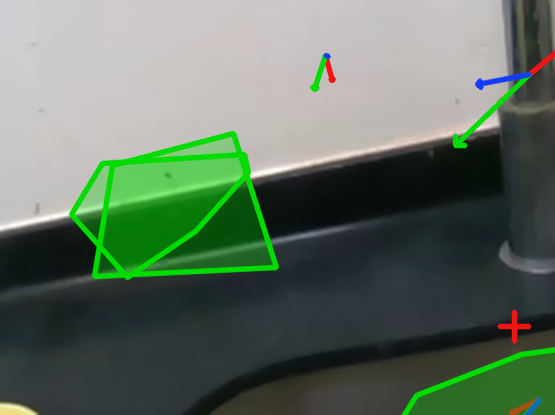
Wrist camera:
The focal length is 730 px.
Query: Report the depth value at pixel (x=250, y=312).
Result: 430 millimeters.
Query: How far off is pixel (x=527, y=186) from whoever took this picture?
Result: 393 millimeters.
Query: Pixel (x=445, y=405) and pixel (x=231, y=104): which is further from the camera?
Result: Pixel (x=231, y=104).
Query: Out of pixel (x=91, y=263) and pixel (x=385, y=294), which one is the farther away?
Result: Pixel (x=91, y=263).
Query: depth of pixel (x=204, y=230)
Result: 498 millimeters.
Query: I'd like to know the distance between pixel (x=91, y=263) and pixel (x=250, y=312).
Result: 142 millimeters.
